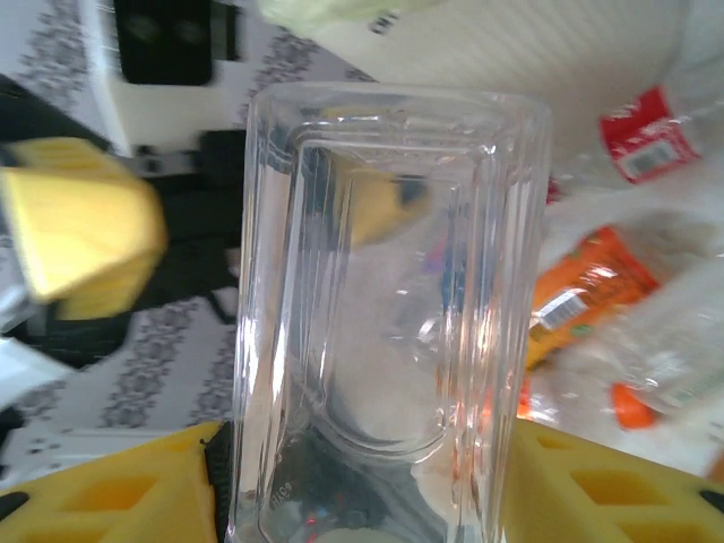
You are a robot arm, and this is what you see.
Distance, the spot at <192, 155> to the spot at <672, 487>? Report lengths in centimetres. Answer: 19.5 centimetres
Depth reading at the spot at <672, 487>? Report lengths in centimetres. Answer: 6.4 centimetres
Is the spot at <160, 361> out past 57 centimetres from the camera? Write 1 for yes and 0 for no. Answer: 1
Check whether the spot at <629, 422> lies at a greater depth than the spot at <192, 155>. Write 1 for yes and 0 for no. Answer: 1
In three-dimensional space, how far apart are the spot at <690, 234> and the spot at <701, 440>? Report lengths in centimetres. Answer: 14.3 centimetres
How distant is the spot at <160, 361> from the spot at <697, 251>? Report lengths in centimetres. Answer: 72.3 centimetres
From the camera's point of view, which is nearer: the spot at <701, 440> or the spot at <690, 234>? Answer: the spot at <701, 440>
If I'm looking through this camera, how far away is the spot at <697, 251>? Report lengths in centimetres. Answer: 31.2 centimetres
